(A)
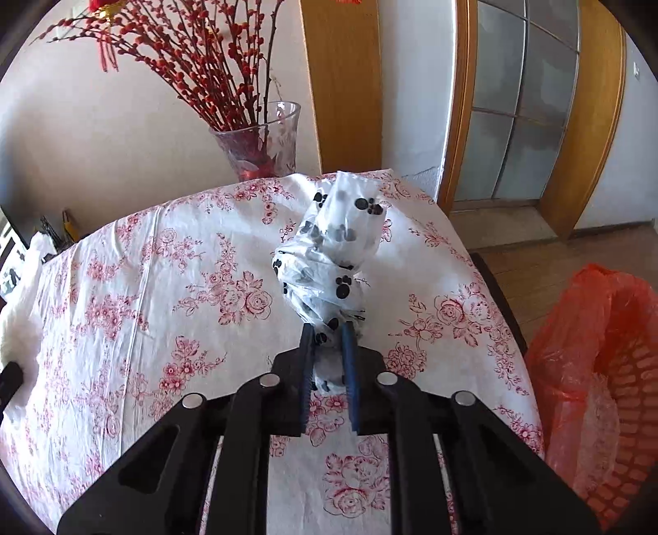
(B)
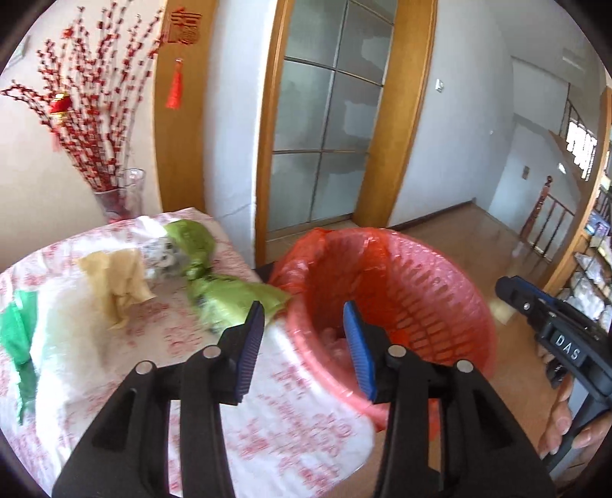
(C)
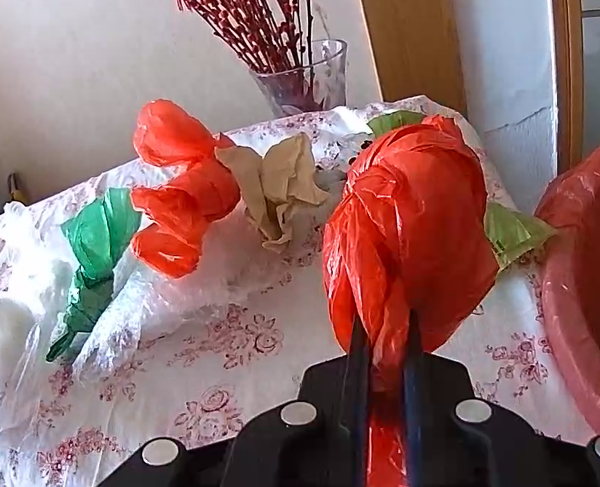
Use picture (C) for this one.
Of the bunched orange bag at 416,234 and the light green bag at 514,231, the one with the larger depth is the light green bag.
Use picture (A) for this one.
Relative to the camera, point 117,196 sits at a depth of 588 mm.
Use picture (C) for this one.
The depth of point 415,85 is 790 mm.
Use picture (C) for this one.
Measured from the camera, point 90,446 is 222 mm away.
